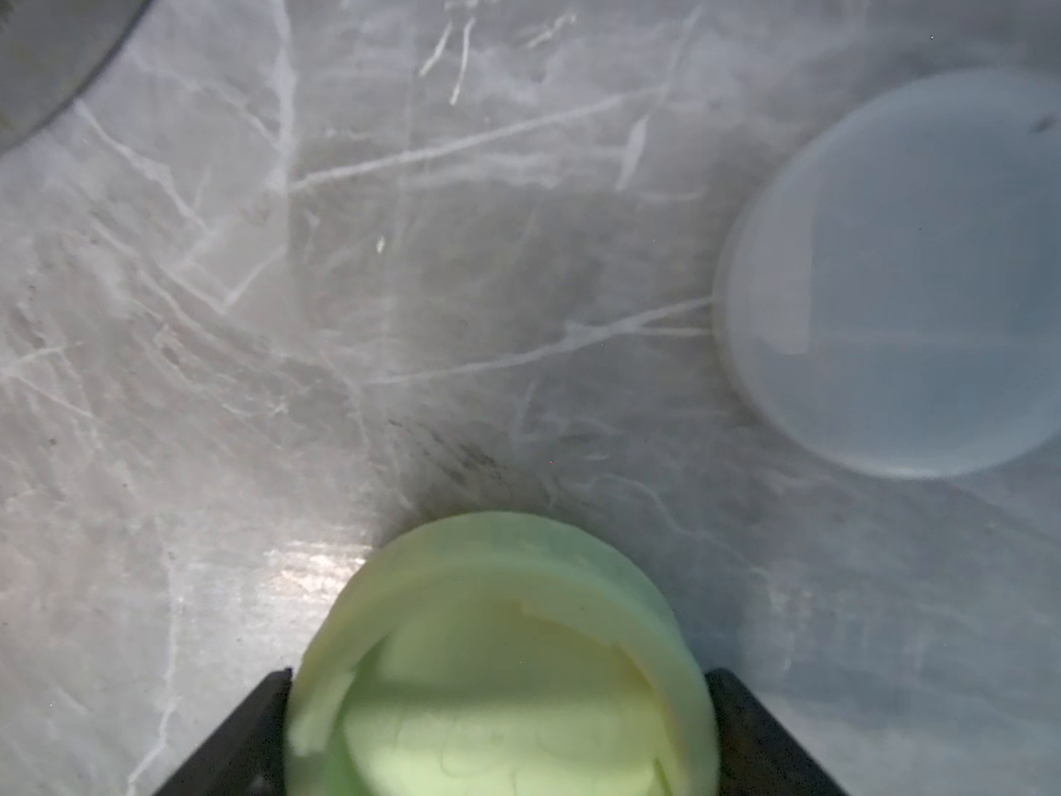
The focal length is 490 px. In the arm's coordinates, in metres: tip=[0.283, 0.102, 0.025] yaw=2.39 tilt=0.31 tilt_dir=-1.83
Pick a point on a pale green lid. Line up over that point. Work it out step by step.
Pale green lid: pixel (501, 720)
Spot straight below the gripper: (503, 699)
Gap right in the picture ~ 0.001 m
Gap up in the picture ~ 0.002 m
Picture right, in the arm's axes = (cos(yaw), sin(yaw)) = (cos(2.39), sin(2.39)) = (-0.731, 0.683)
Picture up, in the arm's axes = (-sin(yaw), cos(yaw)) = (-0.683, -0.731)
Move = gap right * picture right + gap up * picture up = 0.001 * (-0.731, 0.683) + 0.002 * (-0.683, -0.731) = (-0.002, -0.001) m
Goal = tip + move = (0.283, 0.102) + (-0.002, -0.001) = (0.281, 0.101) m
Length of the move = sqrt((-0.002)**2 + (-0.001)**2) = 0.002 m
Already lined up (within 0.02 m)? 0.002 < 0.02, so yes
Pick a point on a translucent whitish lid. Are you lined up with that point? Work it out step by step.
Translucent whitish lid: pixel (943, 272)
Spot straight below the gripper: (503, 699)
Gap right in the picture ~ 0.073 m
Gap up in the picture ~ 0.075 m
Picture right, in the arm's axes = (cos(yaw), sin(yaw)) = (cos(2.39), sin(2.39)) = (-0.731, 0.683)
Picture up, in the arm's axes = (-sin(yaw), cos(yaw)) = (-0.683, -0.731)
Move = gap right * picture right + gap up * picture up = 0.073 * (-0.731, 0.683) + 0.075 * (-0.683, -0.731) = (-0.105, -0.005) m
Goal = tip + move = (0.283, 0.102) + (-0.105, -0.005) = (0.178, 0.097) m
Length of the move = sqrt((-0.105)**2 + (-0.005)**2) = 0.105 m
Lined up (within 0.02 m)? 0.105 >= 0.02, so no
